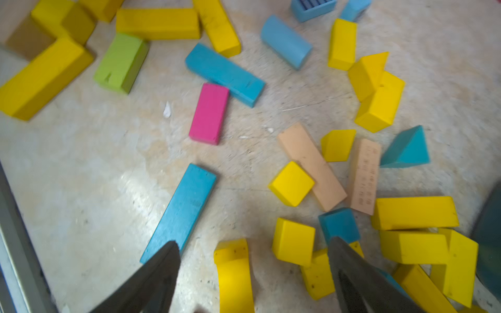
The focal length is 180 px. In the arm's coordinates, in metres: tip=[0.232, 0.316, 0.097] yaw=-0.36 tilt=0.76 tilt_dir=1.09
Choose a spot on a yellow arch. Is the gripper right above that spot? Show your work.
Yellow arch: at (234, 271)
Where the gripper would land: (243, 234)
Gap right in the image ≈ -0.008 m
Gap up in the image ≈ -0.025 m
Image right, in the arm's axes = (cos(yaw), sin(yaw)) = (cos(-0.36), sin(-0.36)) = (0.936, -0.352)
Image up, in the arm's axes = (-sin(yaw), cos(yaw)) = (0.352, 0.936)
Move = gap right × image right + gap up × image up = -0.008 × (0.936, -0.352) + (-0.025) × (0.352, 0.936) = (-0.016, -0.021) m
New position = tip + move = (0.232, 0.316) + (-0.016, -0.021) = (0.216, 0.295) m
Length of the move = √((-0.016)² + (-0.021)²) = 0.026 m
Lined up (within 0.02 m)? 0.026 ≥ 0.02, so no
